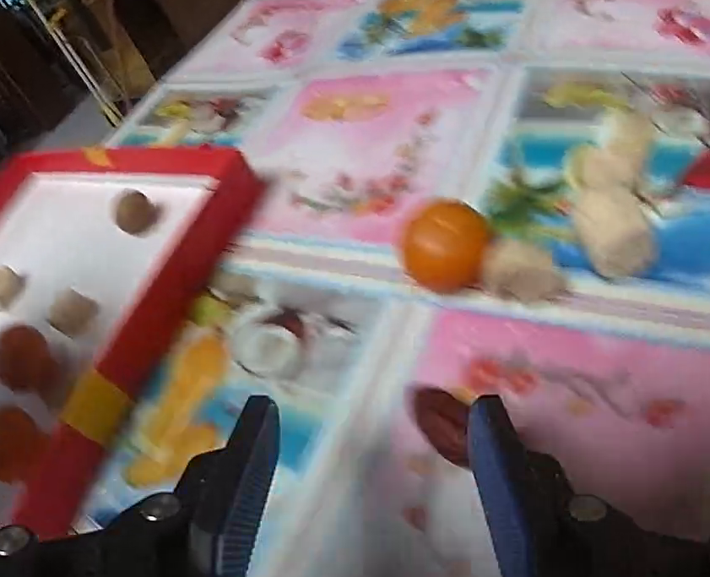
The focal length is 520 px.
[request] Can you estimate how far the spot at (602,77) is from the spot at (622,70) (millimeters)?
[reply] 13 millimeters
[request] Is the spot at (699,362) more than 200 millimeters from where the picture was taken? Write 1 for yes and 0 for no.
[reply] 0
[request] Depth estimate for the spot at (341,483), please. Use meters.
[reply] 0.152 meters
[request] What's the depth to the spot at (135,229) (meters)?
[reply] 0.264 meters
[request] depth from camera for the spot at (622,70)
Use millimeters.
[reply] 219 millimeters
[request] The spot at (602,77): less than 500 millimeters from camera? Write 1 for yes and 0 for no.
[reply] 1
